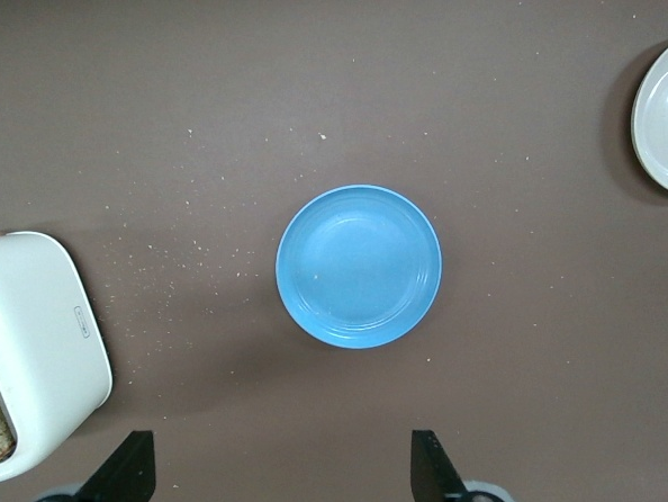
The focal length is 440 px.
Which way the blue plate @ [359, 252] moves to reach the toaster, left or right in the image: left.
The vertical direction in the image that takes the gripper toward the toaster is up.
